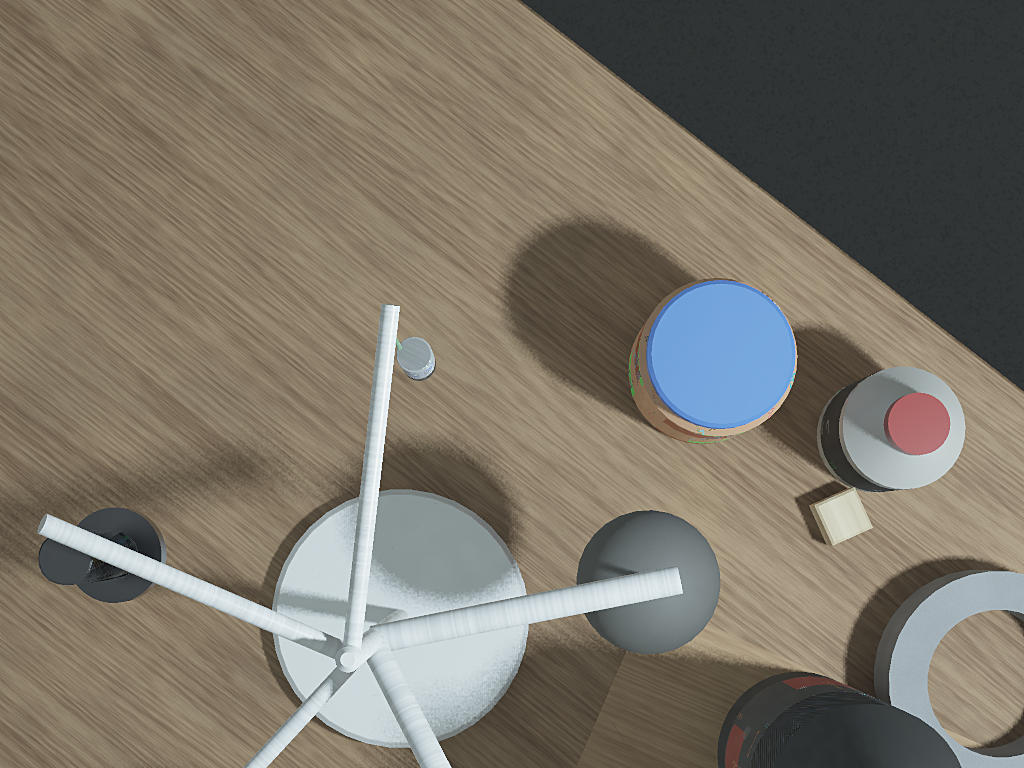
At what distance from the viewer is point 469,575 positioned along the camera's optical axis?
3.947 ft

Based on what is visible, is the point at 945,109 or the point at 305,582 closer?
the point at 305,582

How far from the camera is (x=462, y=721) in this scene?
1198mm

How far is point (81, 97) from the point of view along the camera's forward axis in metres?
1.23

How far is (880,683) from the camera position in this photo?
3.914 feet

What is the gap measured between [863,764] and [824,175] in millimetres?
1032

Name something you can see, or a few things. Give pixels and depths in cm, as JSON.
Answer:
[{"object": "bottle", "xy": [891, 431], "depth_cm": 108.6}, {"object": "ball", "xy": [648, 551], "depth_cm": 101.8}]

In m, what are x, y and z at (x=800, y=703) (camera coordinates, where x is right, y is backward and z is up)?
(0.134, -1.051, -0.149)

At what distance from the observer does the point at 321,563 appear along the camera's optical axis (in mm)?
1203

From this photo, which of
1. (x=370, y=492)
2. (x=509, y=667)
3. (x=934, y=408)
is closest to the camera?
(x=370, y=492)

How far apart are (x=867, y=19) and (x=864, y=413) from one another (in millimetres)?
876

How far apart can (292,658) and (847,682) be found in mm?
298

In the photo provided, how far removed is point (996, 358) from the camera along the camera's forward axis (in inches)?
74.83

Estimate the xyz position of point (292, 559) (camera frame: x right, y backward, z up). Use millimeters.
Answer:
(-117, -1203, -94)

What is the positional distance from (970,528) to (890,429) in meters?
0.16

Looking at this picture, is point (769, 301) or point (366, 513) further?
point (769, 301)

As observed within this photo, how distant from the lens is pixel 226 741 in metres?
1.21

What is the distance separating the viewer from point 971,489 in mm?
1221
